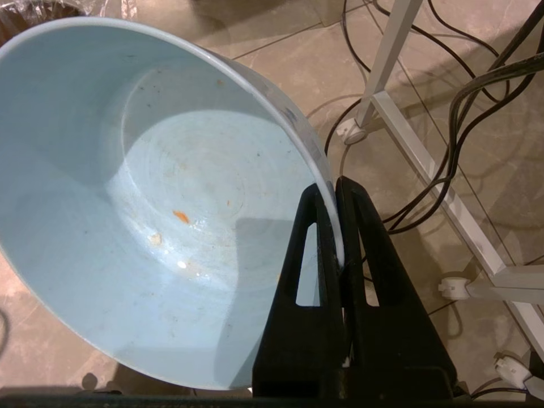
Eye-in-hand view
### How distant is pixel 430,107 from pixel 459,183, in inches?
6.3

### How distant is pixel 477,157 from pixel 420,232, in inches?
7.3

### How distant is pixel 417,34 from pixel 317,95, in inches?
9.8

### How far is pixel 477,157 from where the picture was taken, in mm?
664

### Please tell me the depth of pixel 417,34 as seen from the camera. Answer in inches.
28.7

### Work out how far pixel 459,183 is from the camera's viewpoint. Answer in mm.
663

